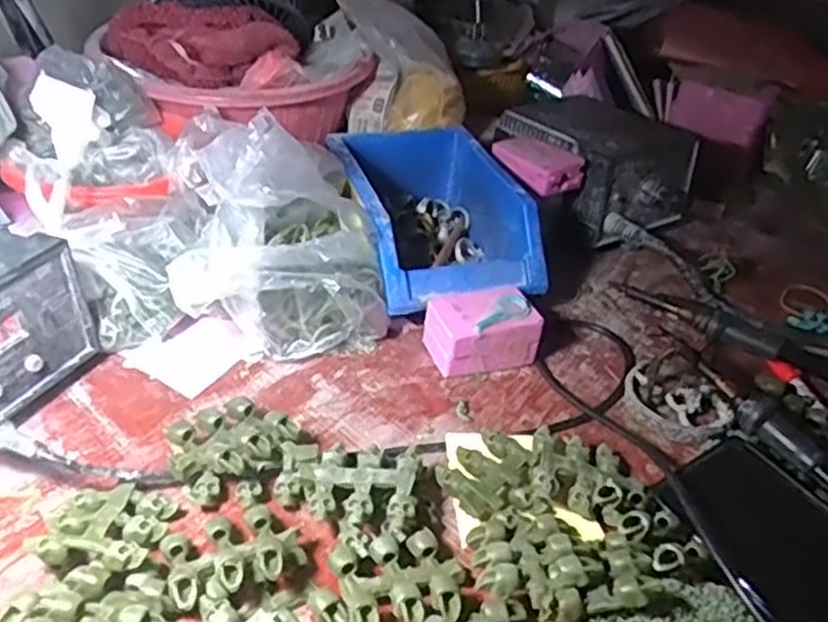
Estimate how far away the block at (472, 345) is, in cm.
51.8
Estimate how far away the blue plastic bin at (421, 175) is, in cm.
59.2
